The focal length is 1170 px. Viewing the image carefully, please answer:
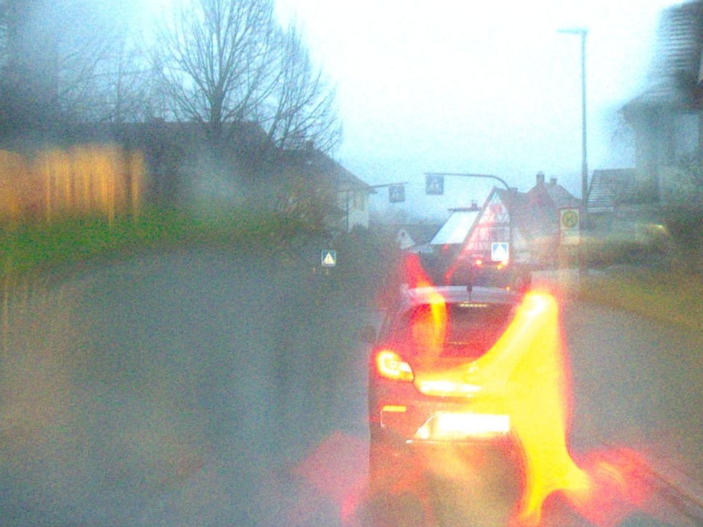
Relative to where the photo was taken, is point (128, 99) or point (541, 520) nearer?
point (541, 520)

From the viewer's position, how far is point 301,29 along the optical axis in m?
39.1

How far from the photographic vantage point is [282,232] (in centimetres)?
5396

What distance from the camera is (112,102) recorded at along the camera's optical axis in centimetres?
2414

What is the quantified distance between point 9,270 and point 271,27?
42.2ft

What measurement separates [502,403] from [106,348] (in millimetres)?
12621

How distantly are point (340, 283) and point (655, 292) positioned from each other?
1113 inches

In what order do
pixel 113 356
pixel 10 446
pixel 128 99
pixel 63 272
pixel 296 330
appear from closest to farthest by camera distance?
pixel 10 446 < pixel 113 356 < pixel 128 99 < pixel 63 272 < pixel 296 330

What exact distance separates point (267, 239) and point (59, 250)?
75.8ft

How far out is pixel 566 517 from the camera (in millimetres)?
7602

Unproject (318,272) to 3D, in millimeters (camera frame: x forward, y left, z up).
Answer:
(62585, 1720, -478)

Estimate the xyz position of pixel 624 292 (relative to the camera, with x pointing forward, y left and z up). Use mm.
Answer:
(36210, -8560, -881)

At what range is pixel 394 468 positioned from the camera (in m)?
8.39

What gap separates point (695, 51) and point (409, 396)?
15614 mm

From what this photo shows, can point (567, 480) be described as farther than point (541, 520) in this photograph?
Yes

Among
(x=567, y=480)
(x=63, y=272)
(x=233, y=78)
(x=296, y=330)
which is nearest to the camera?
(x=567, y=480)

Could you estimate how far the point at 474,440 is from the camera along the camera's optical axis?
27.8 ft

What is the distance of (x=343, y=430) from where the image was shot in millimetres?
8450

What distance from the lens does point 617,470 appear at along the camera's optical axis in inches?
371

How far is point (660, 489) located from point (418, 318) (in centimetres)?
221

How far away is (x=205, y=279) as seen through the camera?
67.1 meters

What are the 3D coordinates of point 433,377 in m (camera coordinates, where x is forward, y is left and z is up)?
(8.60, -0.61, -0.80)

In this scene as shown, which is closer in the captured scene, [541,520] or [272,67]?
[541,520]
